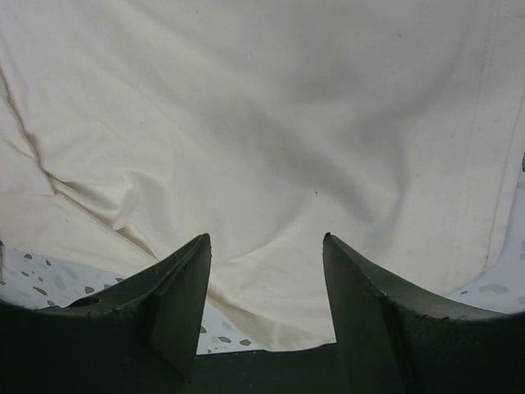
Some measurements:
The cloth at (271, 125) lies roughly 8.8 cm from the fingertips.
